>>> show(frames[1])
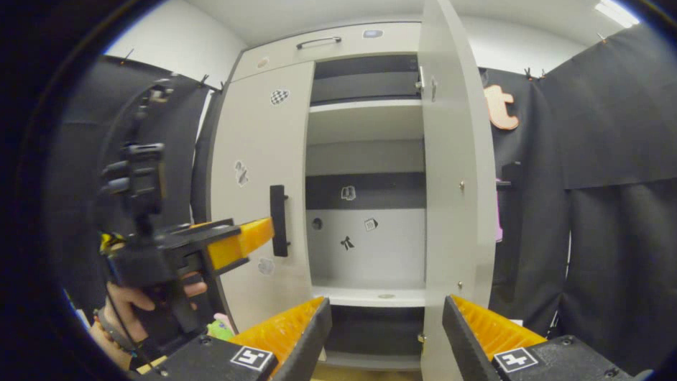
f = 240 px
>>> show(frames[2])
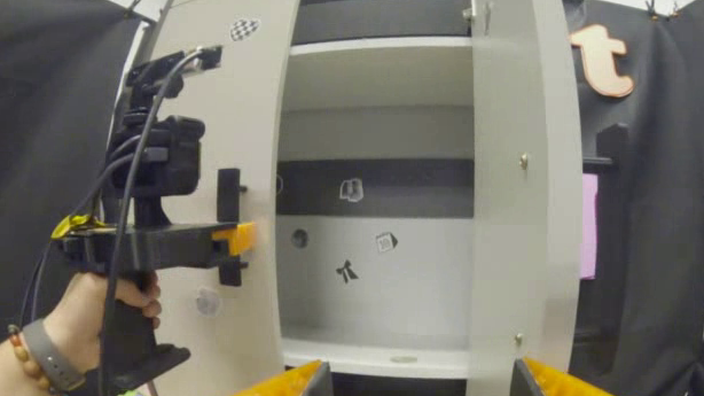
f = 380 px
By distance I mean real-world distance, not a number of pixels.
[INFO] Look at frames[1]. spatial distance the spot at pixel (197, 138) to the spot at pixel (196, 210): 17.6 inches.
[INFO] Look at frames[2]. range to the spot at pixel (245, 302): 16.9 inches.
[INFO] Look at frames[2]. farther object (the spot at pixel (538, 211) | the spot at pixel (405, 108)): The spot at pixel (405, 108).
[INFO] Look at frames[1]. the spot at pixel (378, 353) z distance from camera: 19.3 inches.
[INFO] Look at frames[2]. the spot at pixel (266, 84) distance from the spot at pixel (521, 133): 14.1 inches.
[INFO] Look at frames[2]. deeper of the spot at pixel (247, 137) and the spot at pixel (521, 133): The spot at pixel (247, 137).
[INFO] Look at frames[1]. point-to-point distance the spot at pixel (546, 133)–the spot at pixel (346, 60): 39.5 inches.
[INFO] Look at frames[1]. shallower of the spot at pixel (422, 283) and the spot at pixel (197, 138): The spot at pixel (422, 283).
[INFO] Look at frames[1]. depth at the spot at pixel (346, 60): 18.6 inches.
